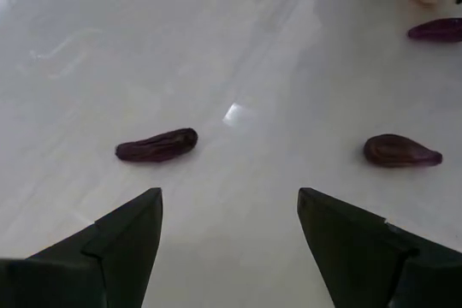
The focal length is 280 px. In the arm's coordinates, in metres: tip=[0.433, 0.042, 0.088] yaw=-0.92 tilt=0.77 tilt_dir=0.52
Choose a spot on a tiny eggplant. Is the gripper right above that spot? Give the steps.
Tiny eggplant: at (392, 151)
Where the gripper would land: (204, 235)
Error right in the image ≈ 0.137 m
Error up in the image ≈ 0.059 m
Image right, in the arm's axes = (cos(yaw), sin(yaw)) = (cos(-0.92), sin(-0.92)) = (0.606, -0.796)
Image up, in the arm's axes = (-sin(yaw), cos(yaw)) = (0.796, 0.606)
Move = error right × image right + error up × image up = 0.137 × (0.606, -0.796) + 0.059 × (0.796, 0.606) = (0.130, -0.073) m
New position = tip + move = (0.433, 0.042) + (0.130, -0.073) = (0.563, -0.031) m
Length of the move = √(0.130² + (-0.073)²) = 0.149 m
Lined up (within 0.02 m)? 0.149 ≥ 0.02, so no
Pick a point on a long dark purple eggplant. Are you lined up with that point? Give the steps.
Long dark purple eggplant: at (157, 149)
Where the gripper would land: (204, 235)
Error right in the image ≈ -0.035 m
Error up in the image ≈ 0.055 m
Image right, in the arm's axes = (cos(yaw), sin(yaw)) = (cos(-0.92), sin(-0.92)) = (0.606, -0.796)
Image up, in the arm's axes = (-sin(yaw), cos(yaw)) = (0.796, 0.606)
Move = error right × image right + error up × image up = -0.035 × (0.606, -0.796) + 0.055 × (0.796, 0.606) = (0.023, 0.061) m
New position = tip + move = (0.433, 0.042) + (0.023, 0.061) = (0.456, 0.103) m
Length of the move = √(0.023² + 0.061²) = 0.065 m
Lined up (within 0.02 m)? 0.065 ≥ 0.02, so no
